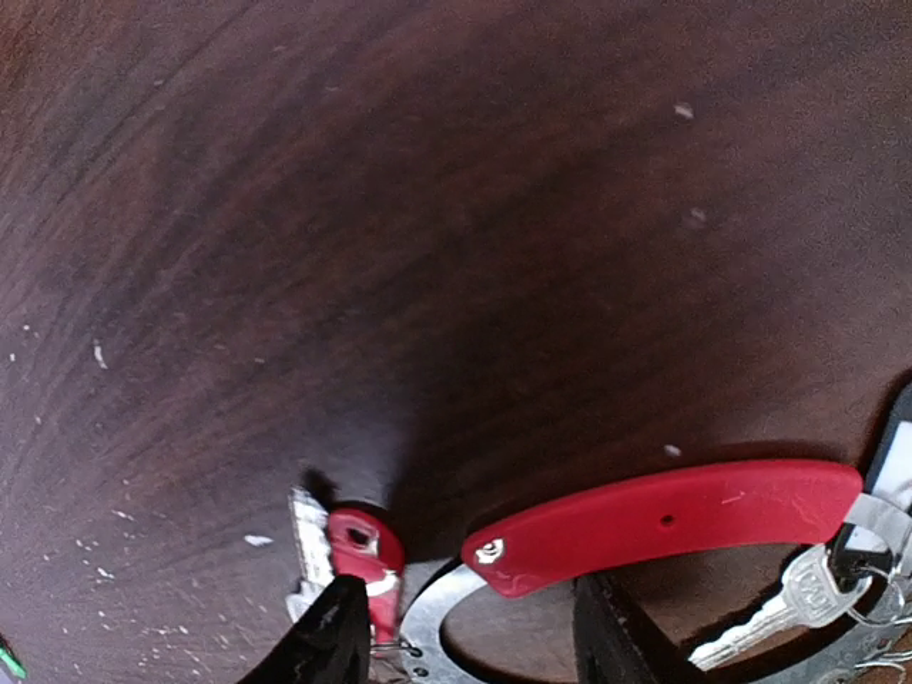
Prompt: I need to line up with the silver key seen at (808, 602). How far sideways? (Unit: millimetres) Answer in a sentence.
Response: Laterally, the silver key seen at (808, 602) lies away from the gripper tips by 80 mm to the right.

